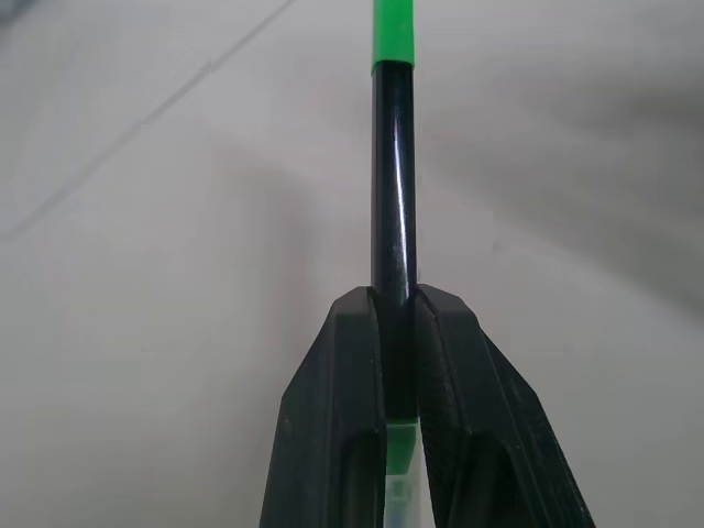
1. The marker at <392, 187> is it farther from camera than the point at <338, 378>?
Yep.
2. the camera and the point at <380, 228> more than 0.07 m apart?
Yep.
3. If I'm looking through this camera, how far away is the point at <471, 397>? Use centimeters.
About 6.2 cm.
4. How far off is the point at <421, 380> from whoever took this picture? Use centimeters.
About 8.1 cm.
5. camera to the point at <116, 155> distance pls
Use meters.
About 0.253 m.
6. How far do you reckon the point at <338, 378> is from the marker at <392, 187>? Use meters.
About 0.048 m.
